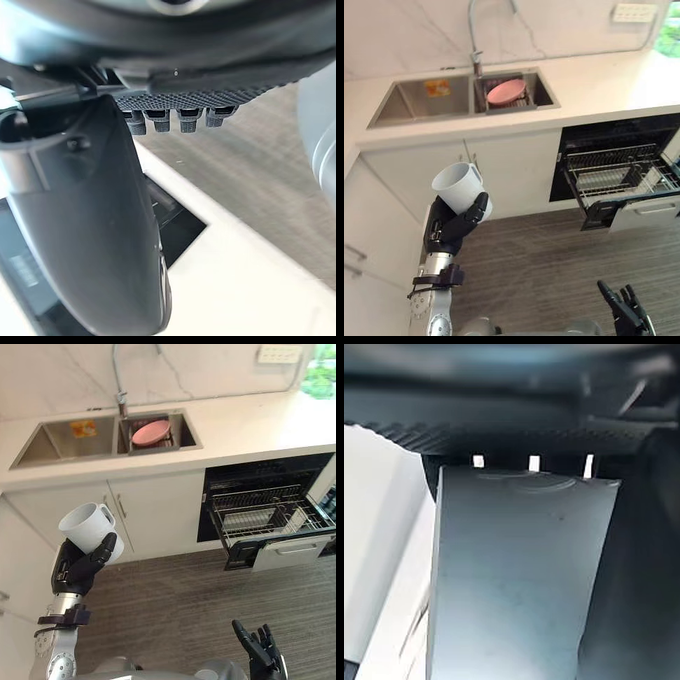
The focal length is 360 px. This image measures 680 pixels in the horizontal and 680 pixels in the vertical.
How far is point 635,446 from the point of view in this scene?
0.288ft

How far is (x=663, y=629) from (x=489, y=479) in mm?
60

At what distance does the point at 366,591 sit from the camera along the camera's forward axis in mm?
548

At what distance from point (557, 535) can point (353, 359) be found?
57 millimetres

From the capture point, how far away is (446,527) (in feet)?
0.304

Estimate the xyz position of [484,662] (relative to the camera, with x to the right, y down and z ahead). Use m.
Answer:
(-0.007, 0.037, 0.087)

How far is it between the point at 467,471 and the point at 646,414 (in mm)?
52

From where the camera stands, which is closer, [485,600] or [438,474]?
[485,600]

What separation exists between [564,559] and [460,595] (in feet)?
0.090

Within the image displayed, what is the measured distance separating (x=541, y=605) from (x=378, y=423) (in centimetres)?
5.2

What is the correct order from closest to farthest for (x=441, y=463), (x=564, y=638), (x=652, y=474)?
(x=652, y=474), (x=564, y=638), (x=441, y=463)

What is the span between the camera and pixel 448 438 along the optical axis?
81mm

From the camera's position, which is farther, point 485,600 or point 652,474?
point 485,600

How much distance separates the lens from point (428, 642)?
9.1 cm

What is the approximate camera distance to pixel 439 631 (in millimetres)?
88

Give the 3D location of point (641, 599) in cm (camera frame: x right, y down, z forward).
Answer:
(2.0, 1.3, 5.4)

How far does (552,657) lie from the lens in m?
0.085

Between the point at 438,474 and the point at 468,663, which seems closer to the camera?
the point at 468,663

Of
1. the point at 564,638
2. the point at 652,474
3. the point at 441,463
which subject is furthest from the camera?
the point at 441,463

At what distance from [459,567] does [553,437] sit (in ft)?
0.126

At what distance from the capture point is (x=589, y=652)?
7.1 cm

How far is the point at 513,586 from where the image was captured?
0.087 m

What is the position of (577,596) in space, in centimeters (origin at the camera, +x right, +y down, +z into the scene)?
(1.6, 2.0, 8.6)
